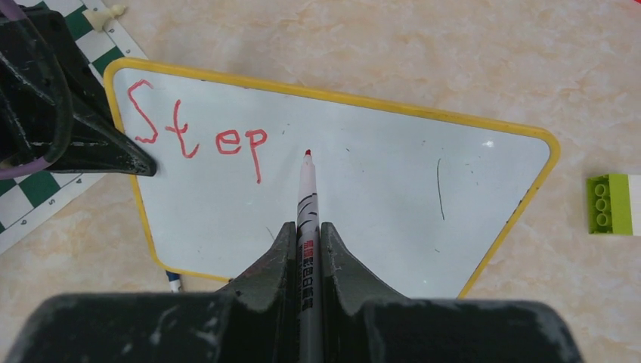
Work out whether point (404,303) or point (623,175) is the more distant one.
1) point (404,303)
2) point (623,175)
=> 2)
Work out whether point (478,252) or point (379,138) is the more distant one.
1) point (478,252)
2) point (379,138)
=> 1)
Less than 500 mm between the lens and point (598,259)?
1) No
2) Yes
=> 2)
How far into the scene is point (590,220), counting from the camera?
1) 1465 mm
2) 729 mm
3) 363 mm
=> 3)
How much distance separates the camera from point (625,302)?
1) 1533 mm
2) 351 mm
3) 733 mm
=> 2)
How far does point (478,252) sit from point (625,302)?
1) 151 mm
2) 226 mm
=> 2)
